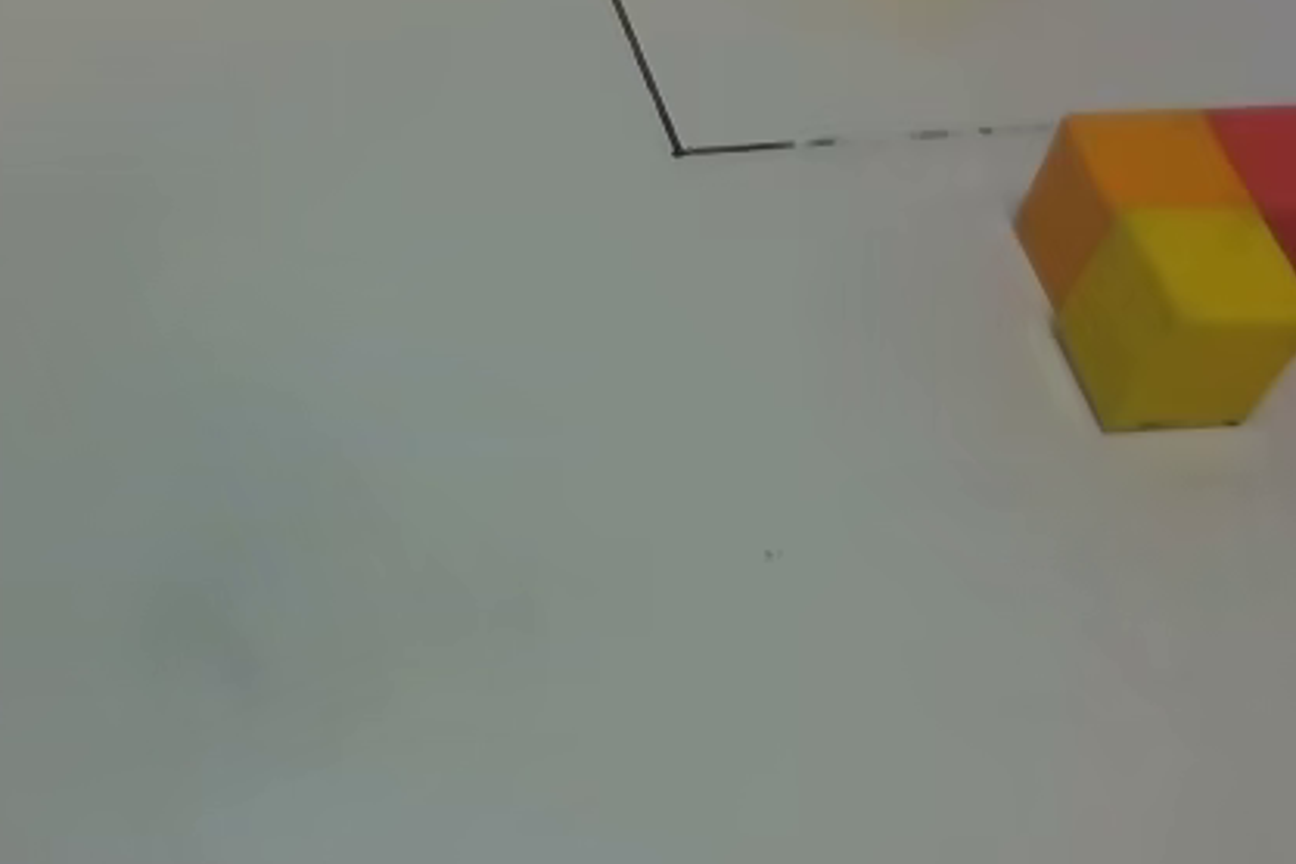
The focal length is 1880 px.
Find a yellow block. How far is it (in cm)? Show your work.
Location: (1185, 315)
Opposite edges: (1182, 210), (1194, 424)
Apparent size = sqrt((1194 - 1182)**2 + (424 - 210)**2) = 214 px
Real size ~ 5.4 cm
Distance from the camera = focal length * real size / apparent size = 1880 * 5.4 / 214 = 47.4 cm
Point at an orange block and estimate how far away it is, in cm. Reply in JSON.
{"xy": [1117, 160], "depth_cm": 49.4}
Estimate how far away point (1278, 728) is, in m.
0.434
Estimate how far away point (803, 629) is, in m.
0.439
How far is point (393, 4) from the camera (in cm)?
57.1
